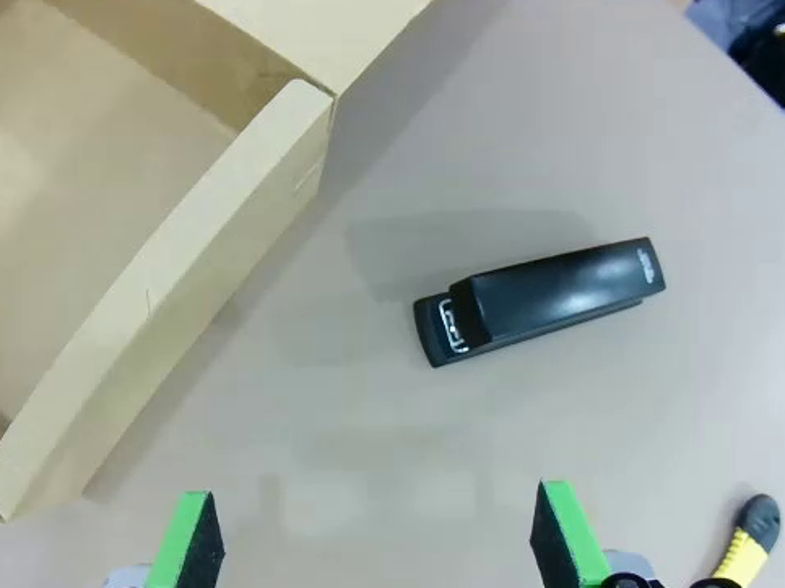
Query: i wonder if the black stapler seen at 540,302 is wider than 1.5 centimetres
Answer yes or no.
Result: Yes.
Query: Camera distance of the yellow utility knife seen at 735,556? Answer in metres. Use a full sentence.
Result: From the lens, the yellow utility knife seen at 735,556 is about 0.267 metres away.
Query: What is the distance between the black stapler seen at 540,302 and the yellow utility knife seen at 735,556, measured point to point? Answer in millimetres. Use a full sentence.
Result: In the real scene, the black stapler seen at 540,302 and the yellow utility knife seen at 735,556 are separated by 197 millimetres, point to point.
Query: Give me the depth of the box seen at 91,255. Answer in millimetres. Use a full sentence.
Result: From the lens, the box seen at 91,255 is about 253 millimetres away.
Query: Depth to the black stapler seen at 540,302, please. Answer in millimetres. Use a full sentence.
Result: The camera is separated from the black stapler seen at 540,302 by 228 millimetres.
